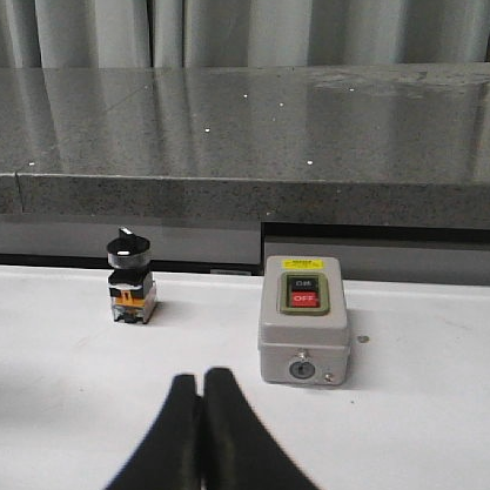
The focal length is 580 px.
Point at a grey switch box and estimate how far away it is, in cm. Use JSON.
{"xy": [303, 329], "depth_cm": 37.1}
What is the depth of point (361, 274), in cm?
52.4
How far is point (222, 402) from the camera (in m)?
0.10
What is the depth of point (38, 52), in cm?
111.0
